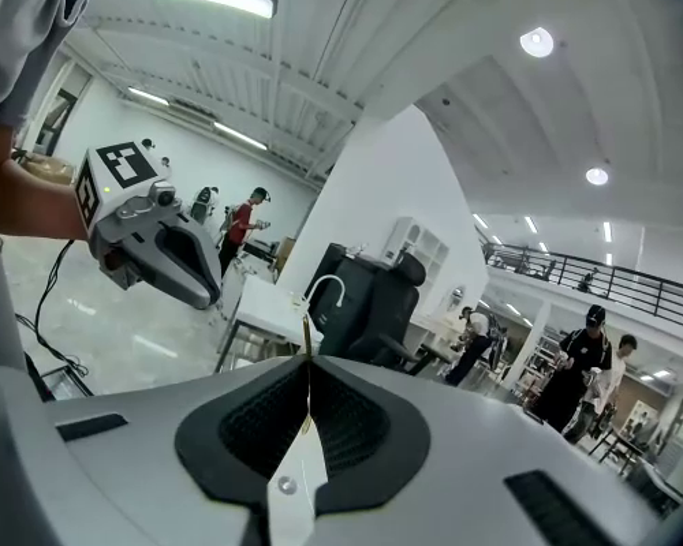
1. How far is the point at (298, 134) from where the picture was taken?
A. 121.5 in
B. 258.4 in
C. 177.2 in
A
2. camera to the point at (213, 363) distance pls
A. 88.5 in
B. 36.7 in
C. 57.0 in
C
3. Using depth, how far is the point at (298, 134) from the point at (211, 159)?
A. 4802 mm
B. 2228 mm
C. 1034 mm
B
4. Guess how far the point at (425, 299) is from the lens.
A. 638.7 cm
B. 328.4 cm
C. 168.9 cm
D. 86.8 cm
B
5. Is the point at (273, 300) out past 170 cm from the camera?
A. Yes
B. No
B
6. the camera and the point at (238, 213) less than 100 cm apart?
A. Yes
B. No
B
